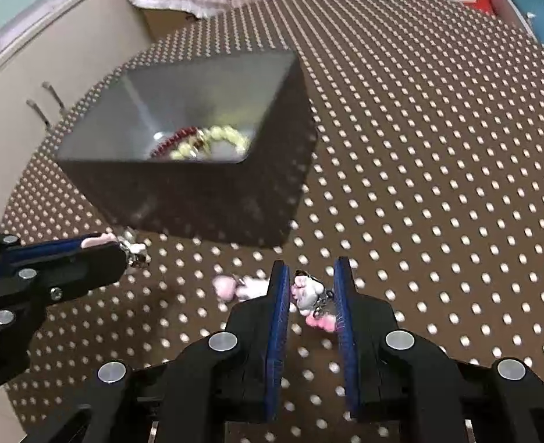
* **the surface at <493, 81> z distance from camera:** 0.229 metres
* **depth gap the surface at <222, 242> vs the surface at <226, 366>:** 0.132 metres
* **distance camera to the surface at <506, 253>:** 0.155 metres
* **deeper object, the surface at <41, 133> vs the surface at <197, 292>:** the surface at <41, 133>
* **estimated depth of the surface at <309, 210>:** 0.206 metres
* **direct distance the surface at <41, 133>–the surface at <197, 292>:** 0.850 metres
* **distance the surface at <309, 210> to the surface at <493, 81>:** 0.183 metres
